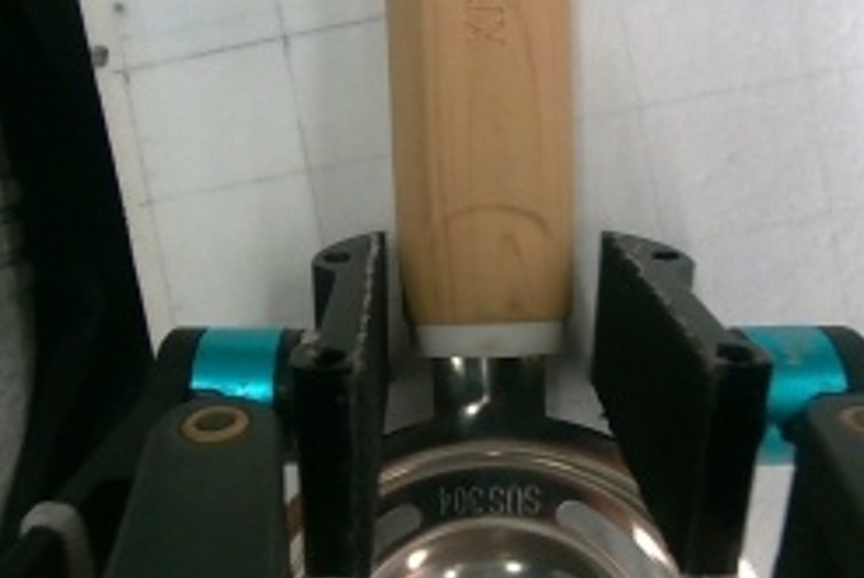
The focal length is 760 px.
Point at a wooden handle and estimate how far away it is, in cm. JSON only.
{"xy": [480, 61], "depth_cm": 8.8}
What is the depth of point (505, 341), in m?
0.09
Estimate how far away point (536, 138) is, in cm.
8.9
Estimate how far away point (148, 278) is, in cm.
11.3
